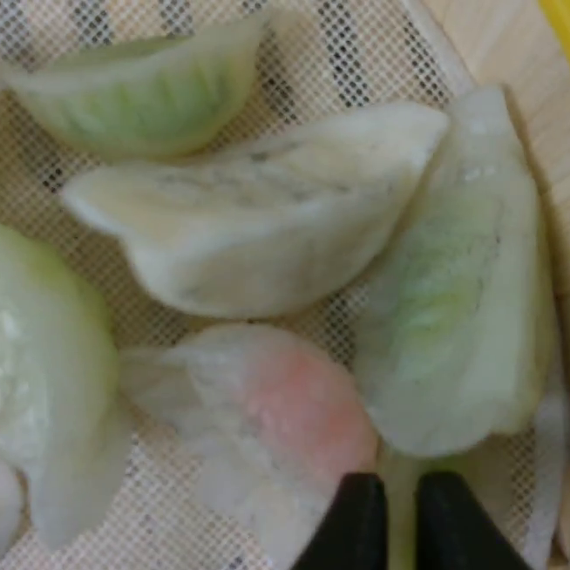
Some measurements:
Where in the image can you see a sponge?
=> sponge not found
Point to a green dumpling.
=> x=452, y=306
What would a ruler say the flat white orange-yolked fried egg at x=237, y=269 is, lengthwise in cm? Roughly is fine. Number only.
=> not in the image
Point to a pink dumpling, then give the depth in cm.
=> x=288, y=410, 12 centimetres
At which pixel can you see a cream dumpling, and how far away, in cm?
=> x=260, y=235, 11 centimetres
